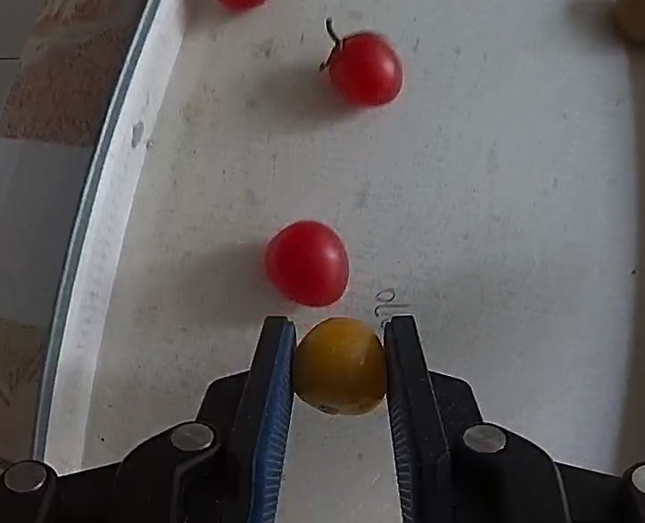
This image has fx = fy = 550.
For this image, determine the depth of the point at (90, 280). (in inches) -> 5.7 inches.
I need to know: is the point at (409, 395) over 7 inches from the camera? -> No.
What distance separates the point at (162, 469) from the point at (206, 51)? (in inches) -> 5.7 inches.
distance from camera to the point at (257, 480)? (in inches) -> 3.1 inches.
